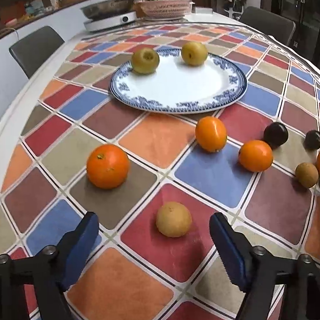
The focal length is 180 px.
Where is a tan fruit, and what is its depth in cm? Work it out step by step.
Pixel: (174, 219)
Endpoints: (155, 219), (192, 219)
Apparent size = 192 - 155 = 37 px
True size ≈ 2.8 cm
Distance from the camera = focal length * true size / apparent size = 180 * 2.8 / 37 = 13.6 cm
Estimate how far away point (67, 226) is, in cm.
15.1
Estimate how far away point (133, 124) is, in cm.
21.5
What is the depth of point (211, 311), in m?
0.099
